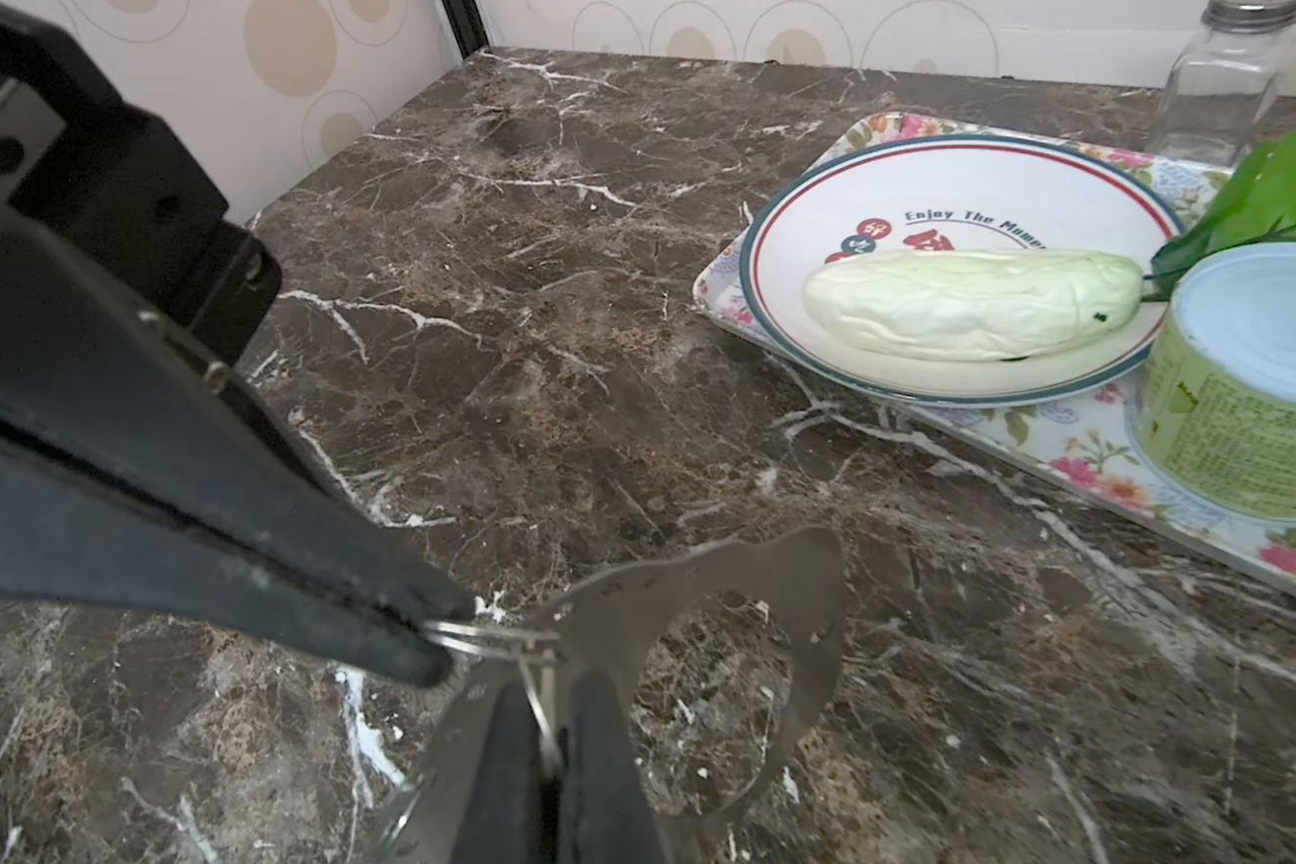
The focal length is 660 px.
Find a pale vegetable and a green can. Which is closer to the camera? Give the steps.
Pale vegetable: at (966, 304), depth ≈ 28.6 cm
Green can: at (1292, 410), depth ≈ 21.0 cm
Depths: 21.0 < 28.6
Closer: green can
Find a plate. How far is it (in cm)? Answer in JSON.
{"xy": [941, 184], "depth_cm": 39.1}
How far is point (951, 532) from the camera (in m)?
0.272
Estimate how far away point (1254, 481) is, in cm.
23.1
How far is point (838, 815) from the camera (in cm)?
22.2
